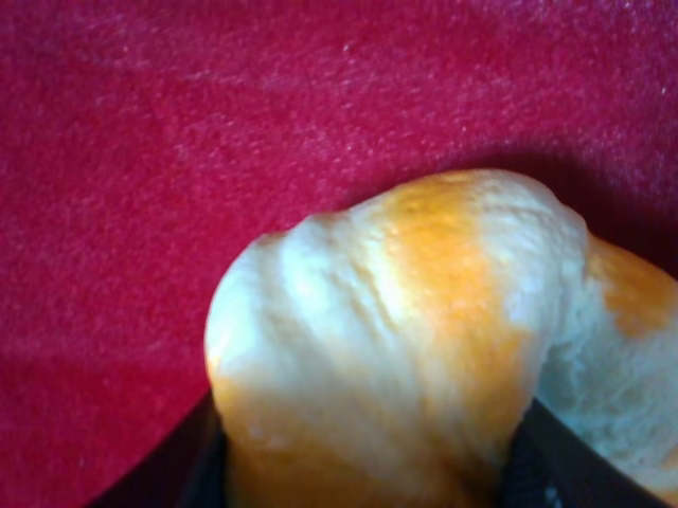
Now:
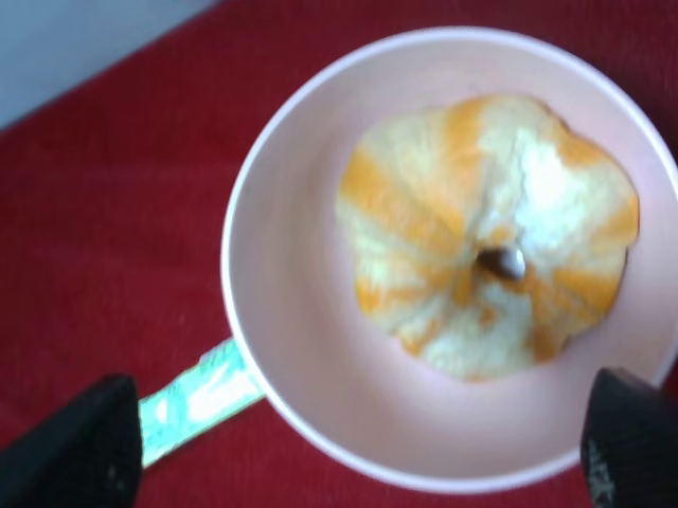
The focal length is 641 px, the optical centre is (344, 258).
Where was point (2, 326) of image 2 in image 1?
out of view
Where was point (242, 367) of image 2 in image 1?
out of view
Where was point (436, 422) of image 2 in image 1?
out of view
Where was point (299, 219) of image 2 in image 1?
out of view
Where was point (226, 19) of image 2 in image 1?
out of view
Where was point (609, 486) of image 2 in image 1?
on the gripper
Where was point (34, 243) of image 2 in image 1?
out of view
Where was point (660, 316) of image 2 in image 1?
out of view
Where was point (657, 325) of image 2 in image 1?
out of view
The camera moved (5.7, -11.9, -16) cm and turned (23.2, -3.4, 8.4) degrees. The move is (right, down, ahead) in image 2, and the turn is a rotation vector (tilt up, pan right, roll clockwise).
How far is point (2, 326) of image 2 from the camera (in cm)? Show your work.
Same point in image 1: out of view, so can't triangulate
Estimated depth ≈ 32.0 cm
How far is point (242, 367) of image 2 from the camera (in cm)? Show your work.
Same point in image 1: out of view, so can't triangulate
Estimated depth ≈ 27.9 cm
